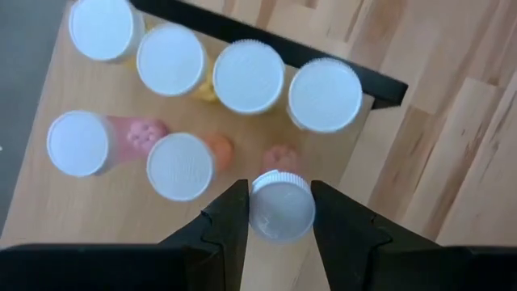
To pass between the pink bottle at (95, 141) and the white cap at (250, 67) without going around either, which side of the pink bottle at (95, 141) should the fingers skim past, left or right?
right
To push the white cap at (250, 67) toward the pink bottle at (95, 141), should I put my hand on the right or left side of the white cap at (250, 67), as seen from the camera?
right
